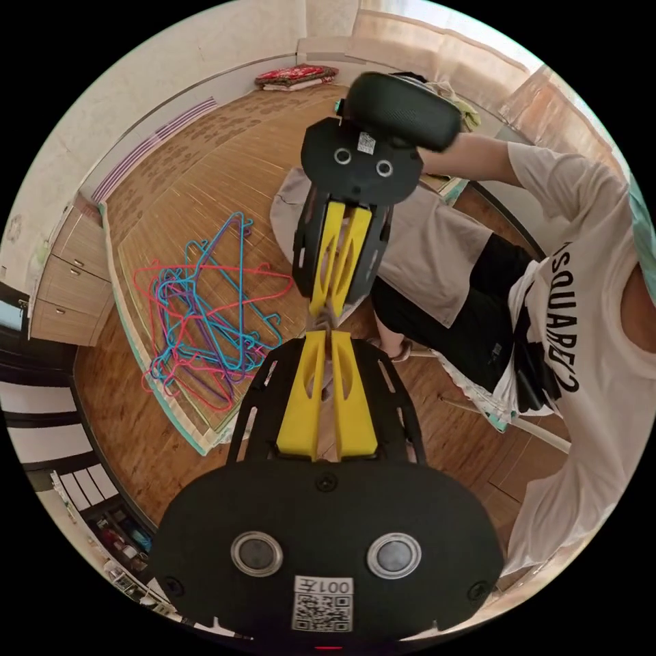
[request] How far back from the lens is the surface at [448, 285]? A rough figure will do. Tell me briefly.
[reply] I'd say 40 cm.
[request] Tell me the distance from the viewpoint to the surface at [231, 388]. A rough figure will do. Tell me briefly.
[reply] I'd say 42 cm.
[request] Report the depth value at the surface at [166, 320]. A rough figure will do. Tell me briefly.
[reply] That's 43 cm.
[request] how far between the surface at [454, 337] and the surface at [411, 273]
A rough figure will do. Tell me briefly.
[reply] It's about 18 cm.
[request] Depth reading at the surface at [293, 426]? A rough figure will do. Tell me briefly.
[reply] Somewhere near 7 cm.
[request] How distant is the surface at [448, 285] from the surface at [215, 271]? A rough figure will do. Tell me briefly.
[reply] About 61 cm, straight-line.
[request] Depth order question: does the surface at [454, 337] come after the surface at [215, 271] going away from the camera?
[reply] no
